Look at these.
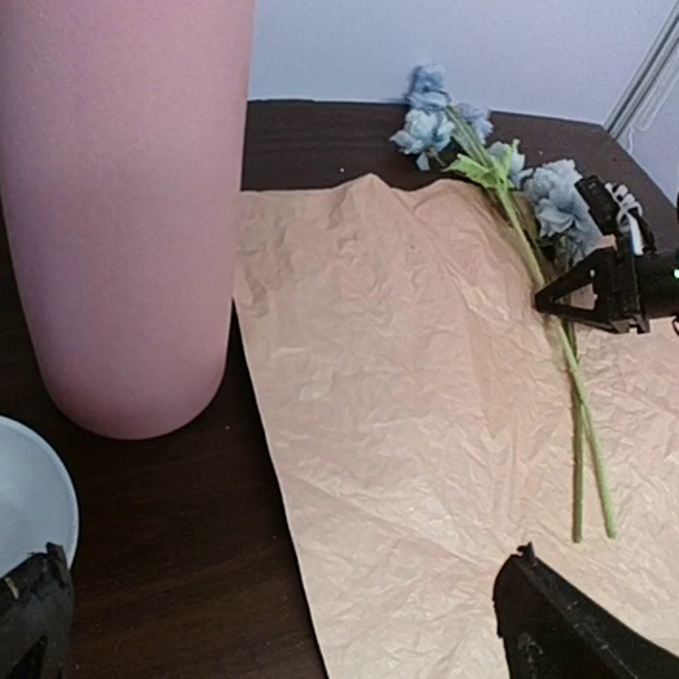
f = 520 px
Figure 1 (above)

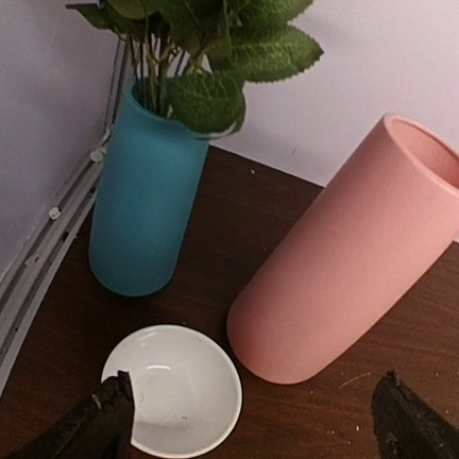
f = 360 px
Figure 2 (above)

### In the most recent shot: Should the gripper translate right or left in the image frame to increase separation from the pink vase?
left

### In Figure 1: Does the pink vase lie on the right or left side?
left

